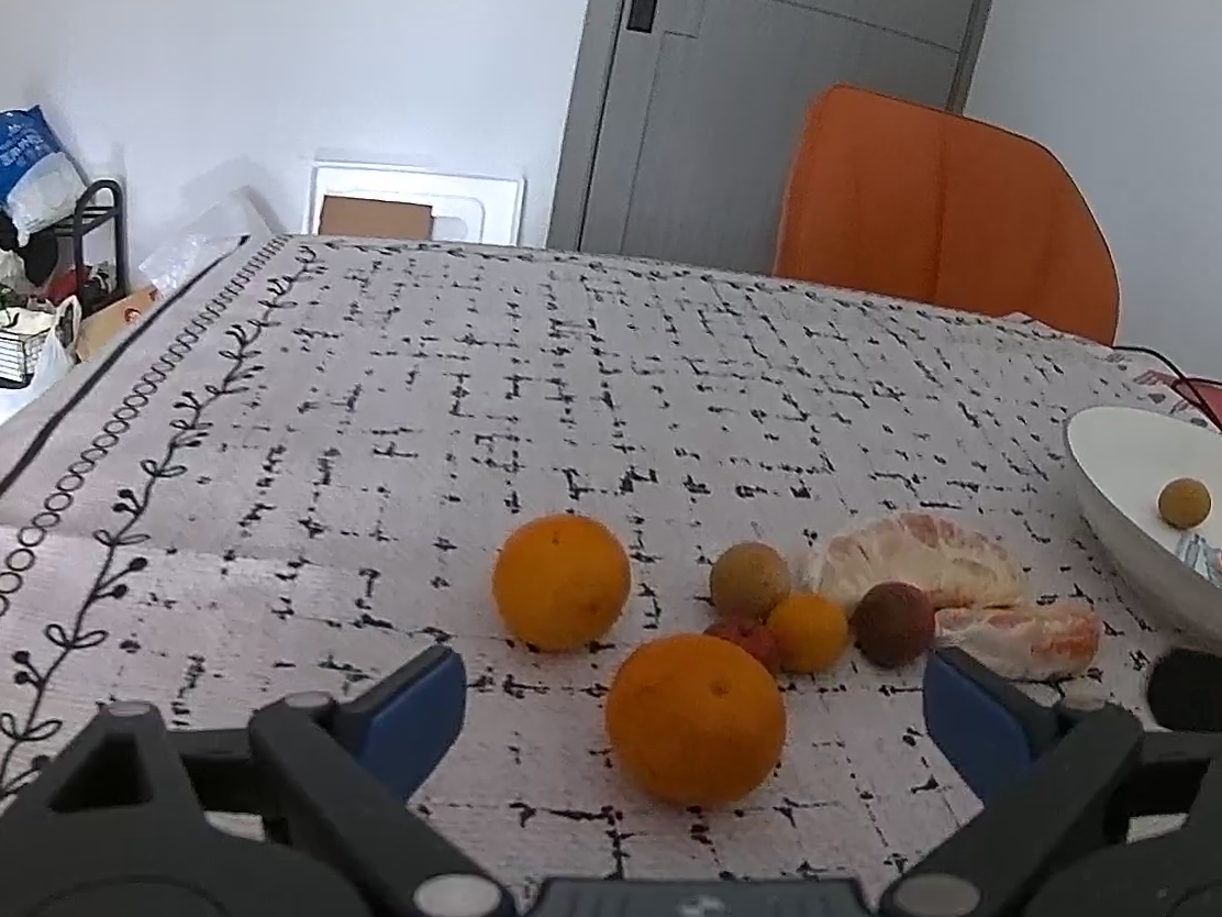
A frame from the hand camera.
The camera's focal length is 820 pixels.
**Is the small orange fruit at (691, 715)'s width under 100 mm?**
Yes

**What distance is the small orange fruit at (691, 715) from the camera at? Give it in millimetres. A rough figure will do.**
~174 mm

